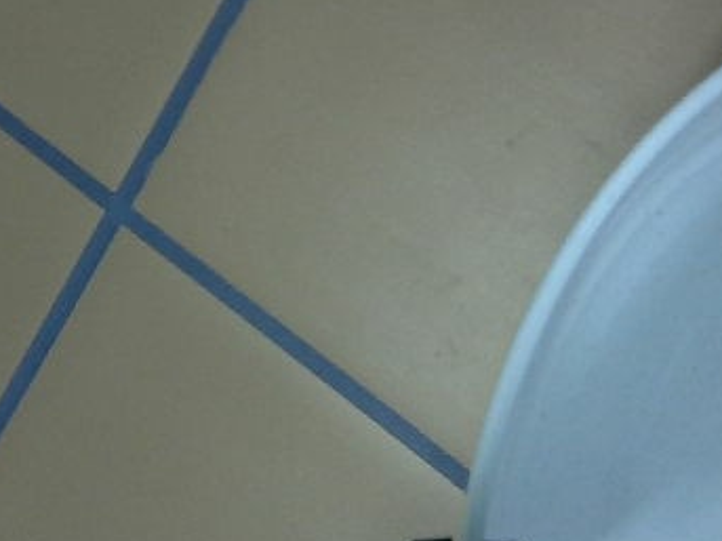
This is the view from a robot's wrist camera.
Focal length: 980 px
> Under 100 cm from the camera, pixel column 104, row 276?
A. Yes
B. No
A. Yes
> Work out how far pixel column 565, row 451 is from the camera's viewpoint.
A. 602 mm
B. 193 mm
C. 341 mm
B. 193 mm
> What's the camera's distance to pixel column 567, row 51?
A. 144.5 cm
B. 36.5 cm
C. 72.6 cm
B. 36.5 cm
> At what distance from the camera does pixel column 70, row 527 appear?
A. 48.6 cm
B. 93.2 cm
A. 48.6 cm
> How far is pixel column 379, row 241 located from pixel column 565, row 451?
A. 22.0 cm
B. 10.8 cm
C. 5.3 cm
A. 22.0 cm
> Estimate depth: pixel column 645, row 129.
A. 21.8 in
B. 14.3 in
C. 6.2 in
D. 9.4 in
B. 14.3 in
